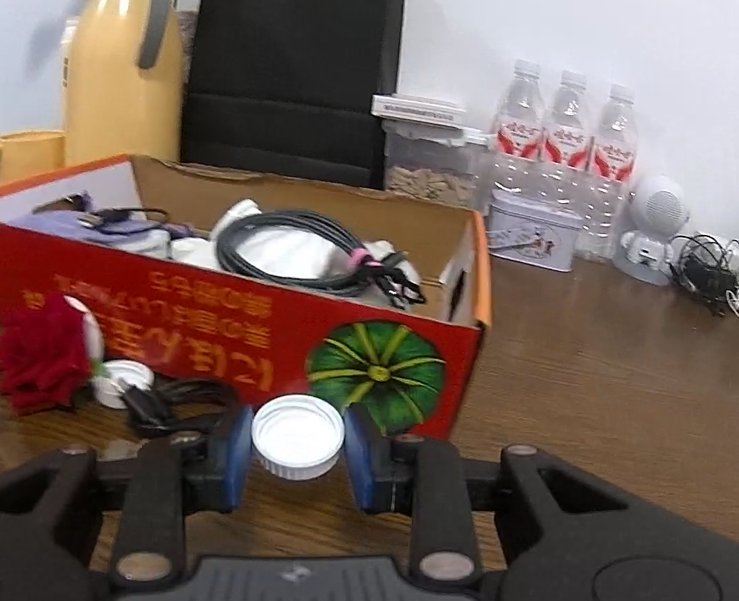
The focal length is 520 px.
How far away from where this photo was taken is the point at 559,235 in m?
0.547

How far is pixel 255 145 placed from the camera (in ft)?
1.995

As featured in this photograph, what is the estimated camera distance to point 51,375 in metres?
0.199

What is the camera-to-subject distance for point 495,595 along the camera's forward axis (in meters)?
0.054

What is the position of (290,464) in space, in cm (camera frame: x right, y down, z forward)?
(-2.1, 4.4, 13.3)

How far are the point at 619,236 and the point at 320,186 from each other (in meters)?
0.429

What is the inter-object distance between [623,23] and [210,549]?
28.37 inches

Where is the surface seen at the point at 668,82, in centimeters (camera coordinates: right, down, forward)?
(41.5, -28.5, 56.6)

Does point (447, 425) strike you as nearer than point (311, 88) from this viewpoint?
Yes

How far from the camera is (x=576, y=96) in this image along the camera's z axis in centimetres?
58.6

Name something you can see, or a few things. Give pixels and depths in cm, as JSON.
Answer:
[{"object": "black paper bag", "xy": [298, 57], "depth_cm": 56.2}, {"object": "red cardboard box", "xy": [194, 307], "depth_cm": 22.3}, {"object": "white bottle cap", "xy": [298, 446], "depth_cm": 13.9}]

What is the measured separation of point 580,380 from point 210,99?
0.538m

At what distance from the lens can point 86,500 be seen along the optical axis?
0.235 ft

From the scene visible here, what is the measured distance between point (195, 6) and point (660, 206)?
2.324 ft

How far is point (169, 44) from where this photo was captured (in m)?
0.485

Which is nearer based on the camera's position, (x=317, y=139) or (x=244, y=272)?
(x=244, y=272)

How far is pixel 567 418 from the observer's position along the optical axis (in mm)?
288

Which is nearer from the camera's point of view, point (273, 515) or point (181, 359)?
point (273, 515)
